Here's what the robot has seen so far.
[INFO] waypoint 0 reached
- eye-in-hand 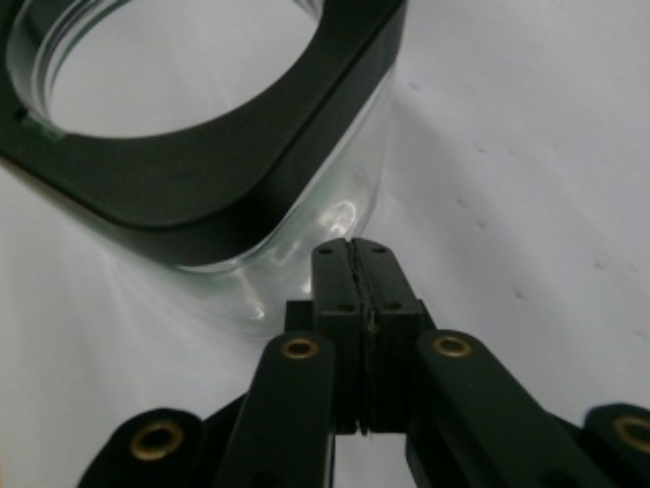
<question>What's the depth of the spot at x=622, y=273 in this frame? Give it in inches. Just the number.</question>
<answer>5.6</answer>
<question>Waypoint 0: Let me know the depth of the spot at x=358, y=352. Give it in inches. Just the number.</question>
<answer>3.0</answer>
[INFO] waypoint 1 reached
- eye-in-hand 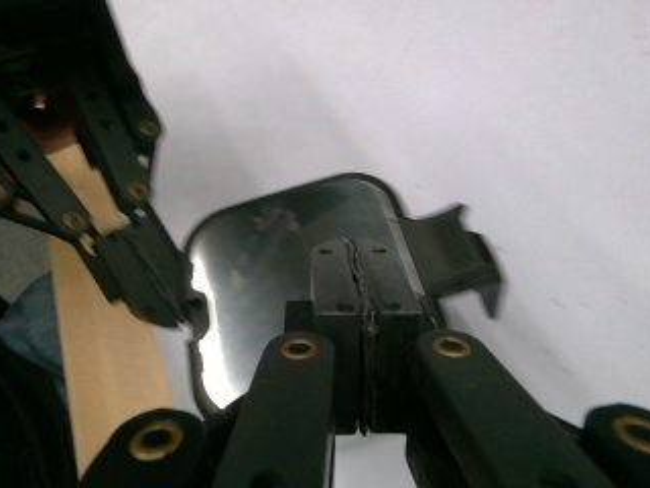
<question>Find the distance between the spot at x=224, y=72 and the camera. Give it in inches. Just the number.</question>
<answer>12.3</answer>
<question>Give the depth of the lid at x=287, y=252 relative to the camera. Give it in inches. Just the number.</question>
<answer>5.3</answer>
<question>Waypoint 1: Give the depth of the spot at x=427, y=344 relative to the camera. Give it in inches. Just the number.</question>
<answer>2.8</answer>
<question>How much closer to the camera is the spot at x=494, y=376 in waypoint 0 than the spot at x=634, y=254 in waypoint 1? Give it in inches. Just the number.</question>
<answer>5.7</answer>
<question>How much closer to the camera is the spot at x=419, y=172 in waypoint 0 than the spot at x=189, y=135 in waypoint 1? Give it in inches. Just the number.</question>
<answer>5.2</answer>
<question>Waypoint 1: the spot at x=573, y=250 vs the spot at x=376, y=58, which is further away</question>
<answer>spot at x=376, y=58</answer>
